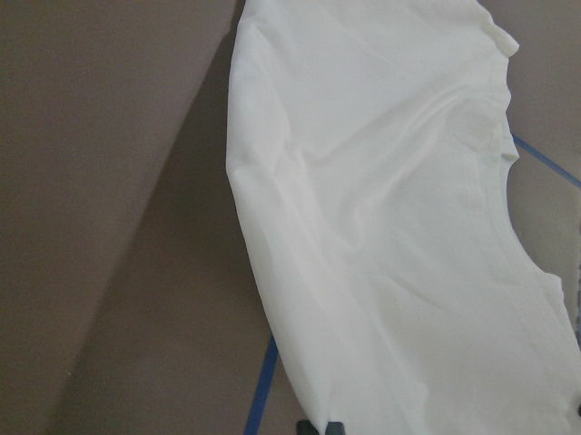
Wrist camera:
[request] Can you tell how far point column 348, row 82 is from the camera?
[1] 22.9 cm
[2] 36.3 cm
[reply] [2] 36.3 cm
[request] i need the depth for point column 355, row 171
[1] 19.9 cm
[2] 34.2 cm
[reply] [2] 34.2 cm
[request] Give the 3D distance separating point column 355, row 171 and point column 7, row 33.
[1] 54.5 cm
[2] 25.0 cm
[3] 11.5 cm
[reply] [2] 25.0 cm
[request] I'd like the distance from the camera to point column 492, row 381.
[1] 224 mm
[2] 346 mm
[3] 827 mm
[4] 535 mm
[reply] [2] 346 mm
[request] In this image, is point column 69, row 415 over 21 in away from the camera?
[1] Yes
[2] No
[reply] [2] No
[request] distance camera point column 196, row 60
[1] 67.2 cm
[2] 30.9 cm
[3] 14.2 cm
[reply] [2] 30.9 cm
